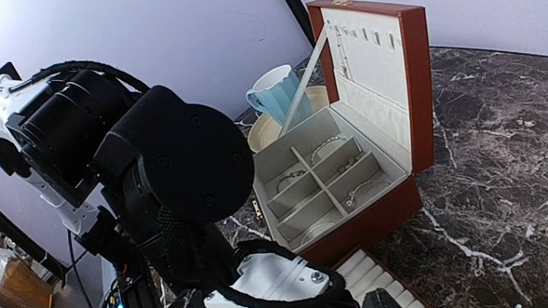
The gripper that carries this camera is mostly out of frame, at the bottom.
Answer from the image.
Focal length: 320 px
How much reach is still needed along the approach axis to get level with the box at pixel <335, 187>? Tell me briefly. 28.4 cm ahead.
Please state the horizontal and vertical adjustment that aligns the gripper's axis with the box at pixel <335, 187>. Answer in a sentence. Move the gripper 6.7 cm right and 14.1 cm down.
